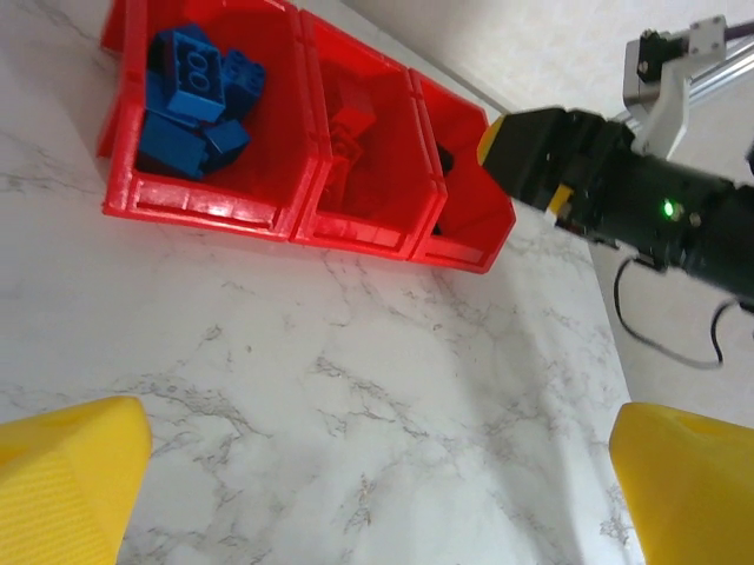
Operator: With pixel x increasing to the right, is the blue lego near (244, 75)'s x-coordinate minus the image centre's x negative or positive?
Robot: Negative
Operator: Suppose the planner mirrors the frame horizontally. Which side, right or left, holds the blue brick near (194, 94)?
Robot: Right
